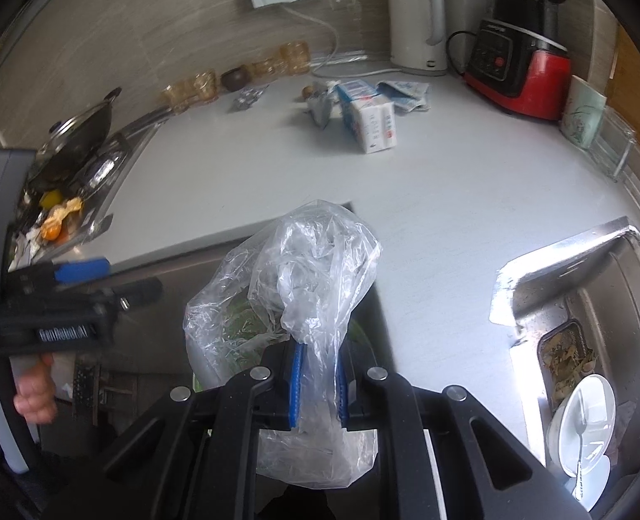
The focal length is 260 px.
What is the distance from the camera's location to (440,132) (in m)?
0.308

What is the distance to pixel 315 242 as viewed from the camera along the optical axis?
4.31 inches

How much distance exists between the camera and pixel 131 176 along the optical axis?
1.335ft

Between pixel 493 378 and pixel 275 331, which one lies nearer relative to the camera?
pixel 275 331

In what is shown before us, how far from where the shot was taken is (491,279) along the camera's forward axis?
0.183 meters

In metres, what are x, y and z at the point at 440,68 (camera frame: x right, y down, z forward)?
(0.290, -0.457, 0.437)

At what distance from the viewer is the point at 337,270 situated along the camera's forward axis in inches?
4.08

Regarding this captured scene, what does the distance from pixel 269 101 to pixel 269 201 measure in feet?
1.074

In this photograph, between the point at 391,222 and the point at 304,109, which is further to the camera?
the point at 304,109

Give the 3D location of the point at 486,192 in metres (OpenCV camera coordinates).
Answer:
(0.184, -0.074, 0.236)

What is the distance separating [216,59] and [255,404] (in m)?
0.793

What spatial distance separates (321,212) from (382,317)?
0.338 ft

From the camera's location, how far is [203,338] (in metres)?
0.113

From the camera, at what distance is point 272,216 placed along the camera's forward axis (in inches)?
10.21

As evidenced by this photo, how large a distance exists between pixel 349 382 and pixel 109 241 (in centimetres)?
41.0

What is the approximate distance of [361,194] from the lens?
0.258 metres

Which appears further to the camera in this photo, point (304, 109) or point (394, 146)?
point (304, 109)
